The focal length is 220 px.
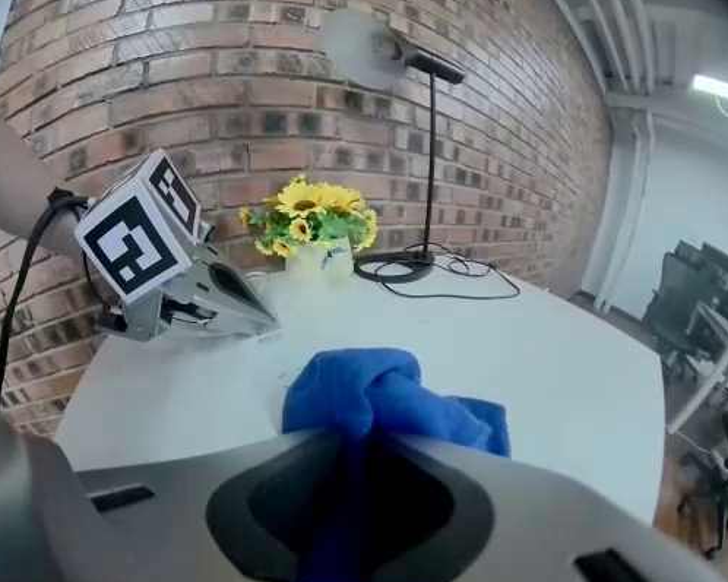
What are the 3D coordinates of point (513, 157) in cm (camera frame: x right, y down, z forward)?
(56.1, -51.5, 68.8)

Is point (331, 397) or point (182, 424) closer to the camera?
point (331, 397)

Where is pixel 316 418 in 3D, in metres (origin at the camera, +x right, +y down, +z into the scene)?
(-0.024, 0.064, 0.099)

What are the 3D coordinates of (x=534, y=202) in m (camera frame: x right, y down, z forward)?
(0.802, -0.436, 0.878)

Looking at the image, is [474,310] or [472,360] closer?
[472,360]

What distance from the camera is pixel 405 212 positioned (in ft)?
1.821

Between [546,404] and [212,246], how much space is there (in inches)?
14.66

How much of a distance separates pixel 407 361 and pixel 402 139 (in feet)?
1.754

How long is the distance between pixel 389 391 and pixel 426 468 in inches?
1.79

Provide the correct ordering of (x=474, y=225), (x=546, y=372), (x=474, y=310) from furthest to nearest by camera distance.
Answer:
1. (x=474, y=225)
2. (x=474, y=310)
3. (x=546, y=372)

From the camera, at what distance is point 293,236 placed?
308 millimetres

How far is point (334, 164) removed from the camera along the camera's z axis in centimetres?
42.3

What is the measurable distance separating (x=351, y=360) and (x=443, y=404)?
0.054 metres

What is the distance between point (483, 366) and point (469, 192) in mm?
620

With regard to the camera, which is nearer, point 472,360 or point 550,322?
point 472,360

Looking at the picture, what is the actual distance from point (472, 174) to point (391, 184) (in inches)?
12.53

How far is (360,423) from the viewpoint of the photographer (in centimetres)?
9.2

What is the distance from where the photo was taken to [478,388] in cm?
18.1

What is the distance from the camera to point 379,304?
0.324 meters

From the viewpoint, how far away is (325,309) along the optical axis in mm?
304

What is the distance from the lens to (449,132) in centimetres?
52.1

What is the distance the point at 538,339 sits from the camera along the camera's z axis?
25.3 cm

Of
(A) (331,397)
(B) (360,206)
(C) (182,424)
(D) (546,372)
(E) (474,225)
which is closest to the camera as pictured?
(A) (331,397)
